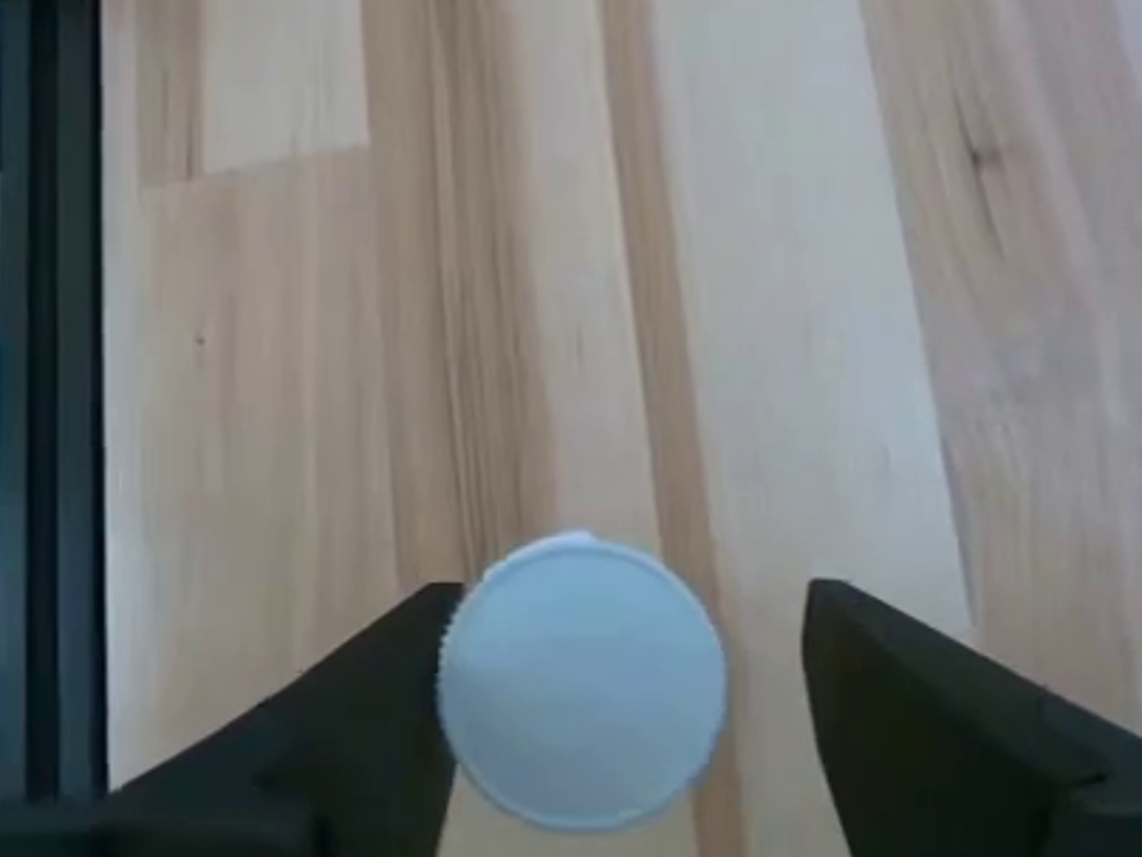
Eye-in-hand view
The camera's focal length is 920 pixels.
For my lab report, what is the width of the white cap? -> Approximately 1.0 in.
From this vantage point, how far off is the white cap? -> Approximately 3.2 in.
